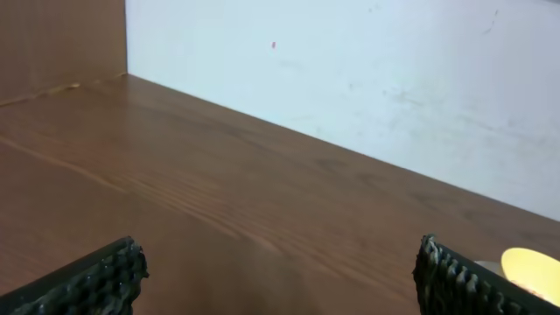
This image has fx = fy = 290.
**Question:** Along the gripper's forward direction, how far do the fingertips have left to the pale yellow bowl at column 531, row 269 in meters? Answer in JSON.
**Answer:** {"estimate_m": 0.166}

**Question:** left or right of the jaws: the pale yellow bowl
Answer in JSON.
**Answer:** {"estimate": "right"}

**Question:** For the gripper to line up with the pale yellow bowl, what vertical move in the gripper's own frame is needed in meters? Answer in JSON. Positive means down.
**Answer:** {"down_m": 0.188}

